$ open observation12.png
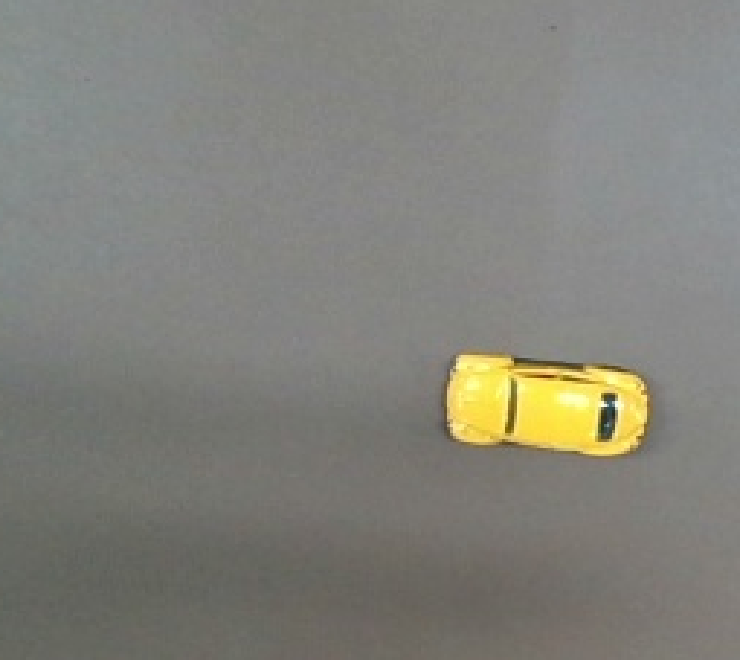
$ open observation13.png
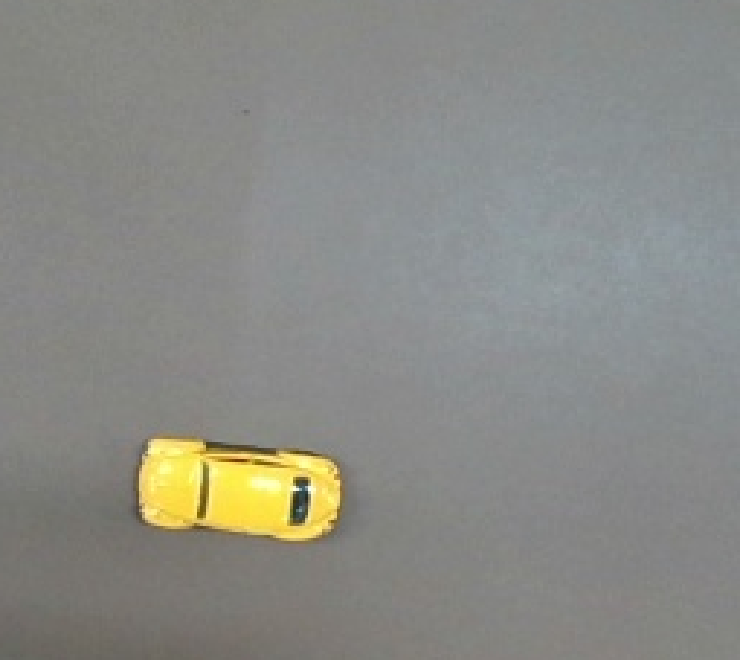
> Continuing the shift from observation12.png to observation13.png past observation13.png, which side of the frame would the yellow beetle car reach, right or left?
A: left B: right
A
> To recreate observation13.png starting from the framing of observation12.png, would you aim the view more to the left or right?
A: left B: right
B
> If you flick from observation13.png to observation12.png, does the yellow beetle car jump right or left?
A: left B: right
B
